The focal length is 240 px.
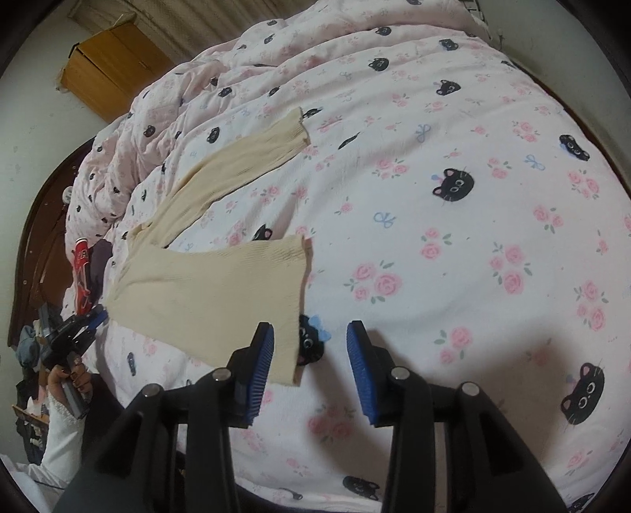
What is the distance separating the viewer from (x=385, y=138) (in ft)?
0.625

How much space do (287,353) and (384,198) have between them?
0.131 metres

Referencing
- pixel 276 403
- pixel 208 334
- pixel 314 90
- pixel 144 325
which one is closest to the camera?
pixel 276 403

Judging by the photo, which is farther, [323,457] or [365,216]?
[365,216]

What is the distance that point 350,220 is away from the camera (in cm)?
18.1

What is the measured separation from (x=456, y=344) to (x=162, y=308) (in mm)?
295

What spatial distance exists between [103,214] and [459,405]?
1.059 meters

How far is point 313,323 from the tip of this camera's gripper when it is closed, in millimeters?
23

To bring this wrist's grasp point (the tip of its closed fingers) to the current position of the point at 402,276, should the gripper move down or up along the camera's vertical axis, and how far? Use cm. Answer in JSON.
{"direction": "up", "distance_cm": 3.0}

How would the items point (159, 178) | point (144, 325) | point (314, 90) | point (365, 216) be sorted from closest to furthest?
1. point (365, 216)
2. point (144, 325)
3. point (314, 90)
4. point (159, 178)

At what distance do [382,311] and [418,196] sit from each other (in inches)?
3.38

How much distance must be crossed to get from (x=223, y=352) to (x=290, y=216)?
0.131 metres

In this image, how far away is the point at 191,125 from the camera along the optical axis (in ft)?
1.390

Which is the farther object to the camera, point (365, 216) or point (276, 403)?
point (365, 216)

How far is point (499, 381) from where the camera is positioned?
8.4 cm

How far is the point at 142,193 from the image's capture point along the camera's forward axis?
0.508 meters

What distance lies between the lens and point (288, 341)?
0.156 m

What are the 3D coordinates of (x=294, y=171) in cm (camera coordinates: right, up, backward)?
(-1.6, 9.9, -24.4)

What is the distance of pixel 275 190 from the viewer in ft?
0.800

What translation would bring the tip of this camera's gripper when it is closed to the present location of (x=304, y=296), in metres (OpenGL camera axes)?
(-0.004, 0.015, -0.036)

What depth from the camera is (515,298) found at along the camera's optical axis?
0.094 meters

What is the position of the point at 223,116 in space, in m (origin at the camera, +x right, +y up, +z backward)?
(-0.164, 0.283, -0.380)

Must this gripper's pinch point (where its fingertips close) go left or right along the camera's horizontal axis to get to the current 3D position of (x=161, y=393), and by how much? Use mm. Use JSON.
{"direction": "left", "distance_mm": 52}

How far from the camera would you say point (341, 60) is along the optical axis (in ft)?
0.946

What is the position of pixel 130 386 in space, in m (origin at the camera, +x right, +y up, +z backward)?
(-0.263, -0.180, -0.252)

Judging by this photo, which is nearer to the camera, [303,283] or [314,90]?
[303,283]

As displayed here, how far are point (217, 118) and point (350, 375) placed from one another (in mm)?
474
